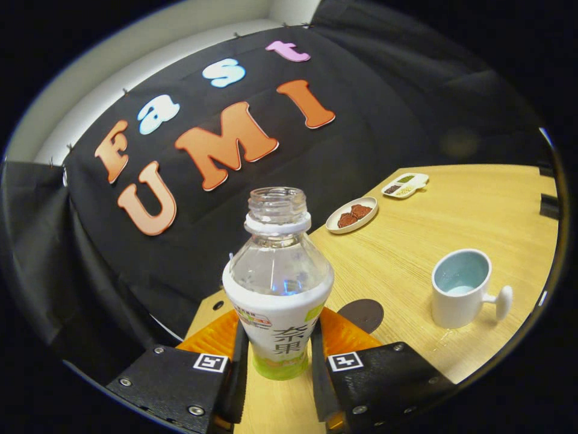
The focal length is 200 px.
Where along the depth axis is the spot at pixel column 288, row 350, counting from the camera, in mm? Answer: ~102 millimeters
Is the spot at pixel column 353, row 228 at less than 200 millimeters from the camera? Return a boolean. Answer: false
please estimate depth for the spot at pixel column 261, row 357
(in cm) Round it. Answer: ~11 centimeters
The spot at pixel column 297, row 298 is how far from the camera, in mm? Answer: ~79 millimeters
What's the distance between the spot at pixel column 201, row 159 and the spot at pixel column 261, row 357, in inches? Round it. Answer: ~30 inches
